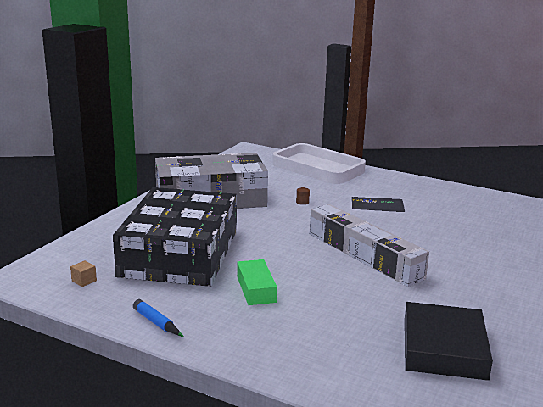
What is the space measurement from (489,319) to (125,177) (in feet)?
6.57

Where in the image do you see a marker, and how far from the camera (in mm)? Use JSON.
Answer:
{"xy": [156, 317], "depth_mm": 802}

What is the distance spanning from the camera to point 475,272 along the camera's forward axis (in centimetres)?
94.9

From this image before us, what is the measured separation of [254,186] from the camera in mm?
1120

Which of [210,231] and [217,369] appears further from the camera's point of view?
[210,231]

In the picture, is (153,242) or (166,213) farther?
(166,213)

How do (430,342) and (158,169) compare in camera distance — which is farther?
(158,169)

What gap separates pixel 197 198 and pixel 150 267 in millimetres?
146

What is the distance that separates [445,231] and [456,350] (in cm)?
36.3

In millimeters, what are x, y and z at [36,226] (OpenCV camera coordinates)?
(-939, 93, 2772)

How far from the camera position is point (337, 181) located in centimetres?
124.2

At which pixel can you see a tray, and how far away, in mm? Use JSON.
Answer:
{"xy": [319, 160], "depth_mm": 1347}

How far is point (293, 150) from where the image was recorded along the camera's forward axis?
136.9cm

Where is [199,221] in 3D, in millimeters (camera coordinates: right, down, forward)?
(-96, 24, 930)

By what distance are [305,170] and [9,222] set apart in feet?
6.22

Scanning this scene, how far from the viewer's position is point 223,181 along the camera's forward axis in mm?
1105

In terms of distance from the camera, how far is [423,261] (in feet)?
2.99

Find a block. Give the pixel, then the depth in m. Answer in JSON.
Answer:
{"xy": [83, 273], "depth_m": 0.881}

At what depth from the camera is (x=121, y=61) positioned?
2.49 meters

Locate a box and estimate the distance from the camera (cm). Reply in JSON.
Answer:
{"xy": [370, 244], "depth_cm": 94.5}

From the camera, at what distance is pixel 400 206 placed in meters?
1.15
